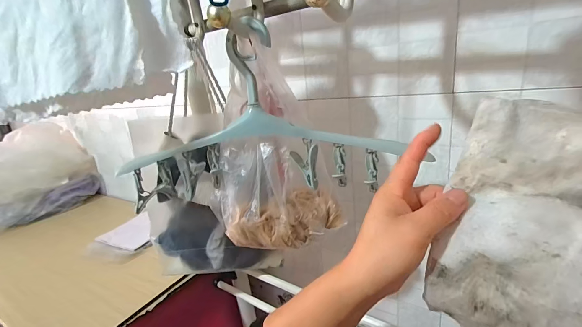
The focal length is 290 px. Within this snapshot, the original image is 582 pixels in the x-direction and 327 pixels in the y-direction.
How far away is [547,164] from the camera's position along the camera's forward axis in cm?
22.9

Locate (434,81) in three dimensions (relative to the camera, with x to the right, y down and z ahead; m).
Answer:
(0.197, -0.113, 0.406)

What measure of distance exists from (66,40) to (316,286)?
355 mm

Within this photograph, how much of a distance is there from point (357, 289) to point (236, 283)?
0.460 m

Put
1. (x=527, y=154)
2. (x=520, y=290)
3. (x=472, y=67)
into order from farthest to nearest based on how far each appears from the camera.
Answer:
(x=472, y=67), (x=527, y=154), (x=520, y=290)

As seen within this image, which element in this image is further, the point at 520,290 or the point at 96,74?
the point at 96,74

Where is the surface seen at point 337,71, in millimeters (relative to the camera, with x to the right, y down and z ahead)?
(74, -148, 473)

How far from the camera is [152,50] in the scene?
1.011 ft

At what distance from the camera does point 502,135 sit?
0.789 ft

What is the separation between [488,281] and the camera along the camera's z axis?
228 millimetres

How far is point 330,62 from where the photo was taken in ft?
1.556

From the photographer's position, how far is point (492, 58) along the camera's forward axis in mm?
364

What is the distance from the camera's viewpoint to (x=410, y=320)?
546mm

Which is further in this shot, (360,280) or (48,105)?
(48,105)

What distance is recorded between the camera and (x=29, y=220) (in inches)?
30.96

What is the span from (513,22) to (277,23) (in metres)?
0.327

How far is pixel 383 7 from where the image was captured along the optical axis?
40.9cm

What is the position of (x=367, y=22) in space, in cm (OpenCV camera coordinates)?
(11.1, -20.3, 42.5)

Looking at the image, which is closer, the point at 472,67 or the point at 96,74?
the point at 96,74

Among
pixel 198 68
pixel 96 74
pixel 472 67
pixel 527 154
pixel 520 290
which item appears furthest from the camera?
pixel 198 68

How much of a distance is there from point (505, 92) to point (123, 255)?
71.5 cm

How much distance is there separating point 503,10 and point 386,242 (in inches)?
12.64

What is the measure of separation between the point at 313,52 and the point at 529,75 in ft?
0.960
